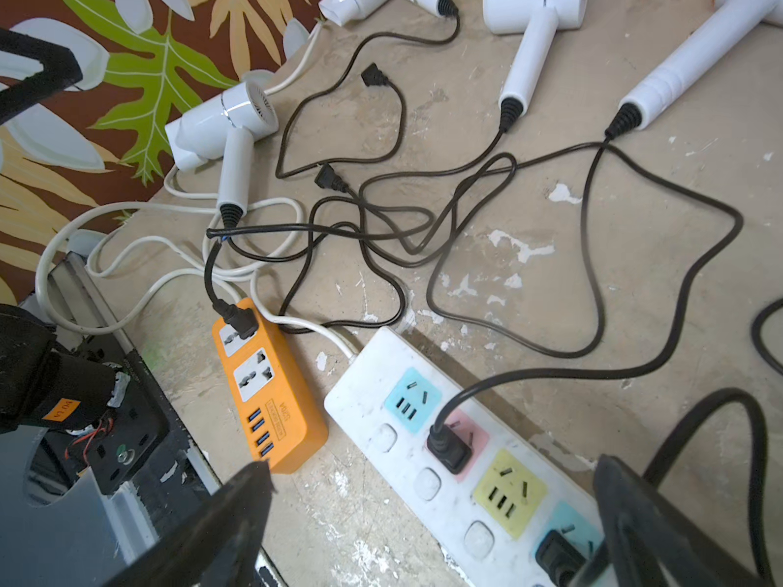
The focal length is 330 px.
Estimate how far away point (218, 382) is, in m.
0.337
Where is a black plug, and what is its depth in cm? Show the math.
Pixel: (444, 442)
Opposite edges: (430, 431), (465, 464)
Apparent span = √((465 − 430)² + (464 − 431)²) = 48 px
True span ≈ 2.9 cm
Depth = focal length × true span / apparent span = 330 × 2.9 / 48 = 19.9 cm
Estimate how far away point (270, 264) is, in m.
0.387
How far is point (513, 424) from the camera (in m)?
0.246
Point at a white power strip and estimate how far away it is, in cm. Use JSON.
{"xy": [489, 511], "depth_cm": 20.1}
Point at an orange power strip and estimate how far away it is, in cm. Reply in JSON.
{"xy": [280, 413], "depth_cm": 26.9}
